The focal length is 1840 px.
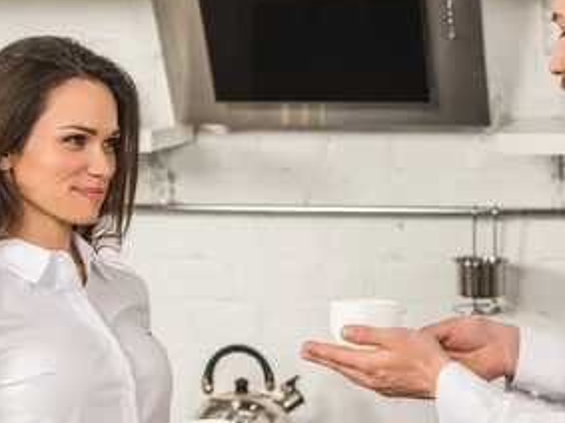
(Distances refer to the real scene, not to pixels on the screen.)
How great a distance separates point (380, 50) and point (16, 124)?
56.5 inches

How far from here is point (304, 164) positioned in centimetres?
434

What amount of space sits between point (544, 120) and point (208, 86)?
0.78 metres

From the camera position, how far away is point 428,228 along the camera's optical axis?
4299 millimetres

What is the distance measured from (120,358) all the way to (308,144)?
1.60 meters

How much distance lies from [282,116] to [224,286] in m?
0.43

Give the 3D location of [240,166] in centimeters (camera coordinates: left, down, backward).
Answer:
(10, -11, -438)

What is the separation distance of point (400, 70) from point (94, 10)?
779 mm

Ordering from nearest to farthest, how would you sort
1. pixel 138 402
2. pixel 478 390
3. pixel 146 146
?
pixel 478 390
pixel 138 402
pixel 146 146

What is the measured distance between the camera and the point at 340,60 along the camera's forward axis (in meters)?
4.15

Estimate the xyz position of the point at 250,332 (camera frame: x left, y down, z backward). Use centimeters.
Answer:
(8, 29, -438)

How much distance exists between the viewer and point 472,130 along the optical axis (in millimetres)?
4273

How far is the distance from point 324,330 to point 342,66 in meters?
0.63

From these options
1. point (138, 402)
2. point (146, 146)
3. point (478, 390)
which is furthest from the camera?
point (146, 146)

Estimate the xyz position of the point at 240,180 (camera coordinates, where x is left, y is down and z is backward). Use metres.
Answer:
(0.10, -0.07, -4.38)

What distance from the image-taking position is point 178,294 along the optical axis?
4.40m

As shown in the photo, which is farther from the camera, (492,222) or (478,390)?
(492,222)

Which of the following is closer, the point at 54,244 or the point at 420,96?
the point at 54,244

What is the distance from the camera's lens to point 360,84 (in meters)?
4.17

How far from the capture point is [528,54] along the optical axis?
4.23 meters

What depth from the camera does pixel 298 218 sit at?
4348mm

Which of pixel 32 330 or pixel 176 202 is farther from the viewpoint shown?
pixel 176 202

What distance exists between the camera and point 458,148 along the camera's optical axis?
14.1 feet
